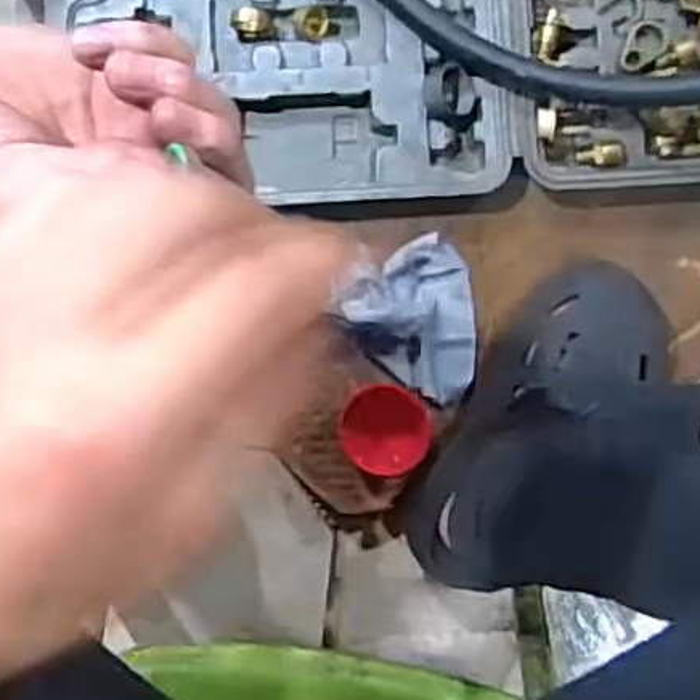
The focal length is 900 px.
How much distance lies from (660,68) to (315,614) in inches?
19.69

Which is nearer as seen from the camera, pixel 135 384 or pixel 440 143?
pixel 135 384

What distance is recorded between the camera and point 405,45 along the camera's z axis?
689mm

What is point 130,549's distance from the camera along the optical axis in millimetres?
175

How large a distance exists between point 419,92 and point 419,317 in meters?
0.17

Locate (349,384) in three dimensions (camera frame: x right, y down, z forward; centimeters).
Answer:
(-0.3, 2.6, 74.0)

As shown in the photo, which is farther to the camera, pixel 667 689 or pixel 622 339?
pixel 622 339

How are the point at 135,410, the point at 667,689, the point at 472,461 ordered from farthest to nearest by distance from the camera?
the point at 472,461, the point at 667,689, the point at 135,410

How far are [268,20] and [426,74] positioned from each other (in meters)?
0.13

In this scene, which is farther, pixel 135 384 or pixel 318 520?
pixel 318 520

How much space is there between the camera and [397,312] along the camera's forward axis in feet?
2.26

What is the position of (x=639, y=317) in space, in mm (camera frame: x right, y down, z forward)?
(209, -27, 689)

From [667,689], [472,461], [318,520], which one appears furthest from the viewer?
[318,520]

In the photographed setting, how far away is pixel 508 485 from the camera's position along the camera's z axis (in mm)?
614

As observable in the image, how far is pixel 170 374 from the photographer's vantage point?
0.16 metres

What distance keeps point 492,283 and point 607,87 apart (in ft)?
0.57

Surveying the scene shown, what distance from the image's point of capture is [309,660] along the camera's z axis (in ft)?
1.73

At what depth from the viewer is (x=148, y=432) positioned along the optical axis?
0.526 ft

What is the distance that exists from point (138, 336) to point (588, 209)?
62.8 centimetres

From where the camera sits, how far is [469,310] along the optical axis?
0.73 meters

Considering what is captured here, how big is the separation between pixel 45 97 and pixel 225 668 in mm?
346

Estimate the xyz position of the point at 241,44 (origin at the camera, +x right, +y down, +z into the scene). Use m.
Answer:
(-0.086, -0.241, 0.687)

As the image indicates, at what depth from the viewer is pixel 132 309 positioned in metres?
0.17
